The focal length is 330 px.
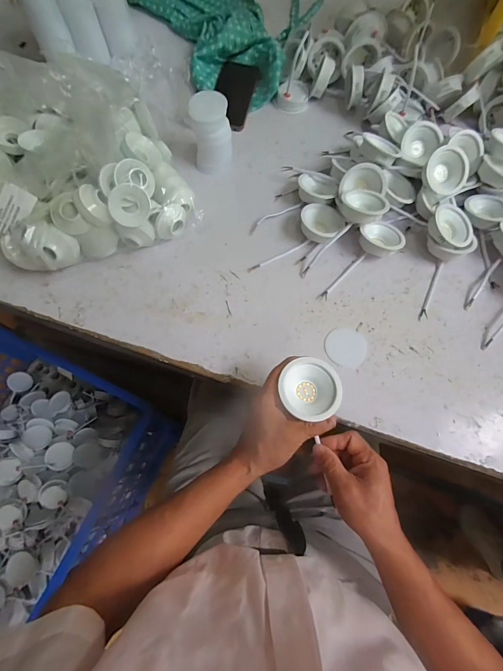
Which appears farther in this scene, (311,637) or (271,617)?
(271,617)

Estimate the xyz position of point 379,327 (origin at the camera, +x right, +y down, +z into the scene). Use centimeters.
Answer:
(19.2, -1.2, 48.7)

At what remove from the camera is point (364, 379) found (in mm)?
462

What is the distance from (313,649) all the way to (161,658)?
10.0 cm

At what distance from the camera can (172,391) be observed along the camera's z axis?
104.4 cm

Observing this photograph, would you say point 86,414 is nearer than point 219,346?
No

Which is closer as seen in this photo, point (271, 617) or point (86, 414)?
point (271, 617)

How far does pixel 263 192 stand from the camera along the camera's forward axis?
22.51 inches

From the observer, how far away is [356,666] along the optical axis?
22.7 centimetres

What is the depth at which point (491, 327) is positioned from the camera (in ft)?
1.602

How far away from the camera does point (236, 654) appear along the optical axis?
0.739ft

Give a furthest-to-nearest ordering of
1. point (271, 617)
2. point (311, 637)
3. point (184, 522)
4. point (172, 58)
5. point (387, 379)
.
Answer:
point (172, 58)
point (387, 379)
point (184, 522)
point (271, 617)
point (311, 637)

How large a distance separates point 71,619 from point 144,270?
422mm

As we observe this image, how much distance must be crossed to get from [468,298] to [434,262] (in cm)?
7.7

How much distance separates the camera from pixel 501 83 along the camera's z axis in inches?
23.17

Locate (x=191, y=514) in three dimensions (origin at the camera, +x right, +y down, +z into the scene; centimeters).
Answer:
(-6.1, 18.2, 33.2)

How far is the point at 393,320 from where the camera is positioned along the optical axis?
49.2 cm

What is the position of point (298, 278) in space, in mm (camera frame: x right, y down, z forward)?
(74, -90, 512)

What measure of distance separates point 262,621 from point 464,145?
693mm

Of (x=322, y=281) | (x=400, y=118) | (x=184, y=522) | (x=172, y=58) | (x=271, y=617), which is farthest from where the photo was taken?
(x=172, y=58)

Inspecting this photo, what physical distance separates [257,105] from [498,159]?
1.432ft

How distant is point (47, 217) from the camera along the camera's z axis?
459 mm

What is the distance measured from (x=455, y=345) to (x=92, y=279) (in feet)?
1.833
